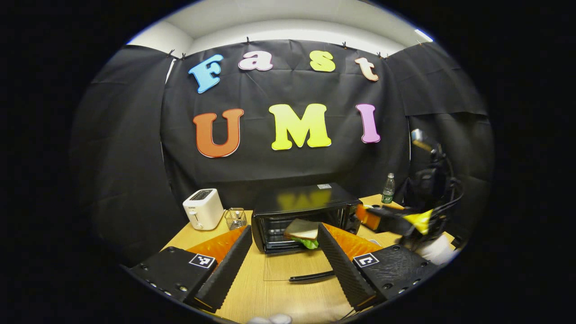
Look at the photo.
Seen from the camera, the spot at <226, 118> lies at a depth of 663 millimeters.
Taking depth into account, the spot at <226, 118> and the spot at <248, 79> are 281 millimeters apart.
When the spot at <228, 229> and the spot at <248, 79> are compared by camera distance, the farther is the spot at <248, 79>.
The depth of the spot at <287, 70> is 658 millimeters.
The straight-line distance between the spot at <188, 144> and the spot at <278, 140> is 496 millimeters.
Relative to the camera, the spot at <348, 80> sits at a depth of 664 millimeters.
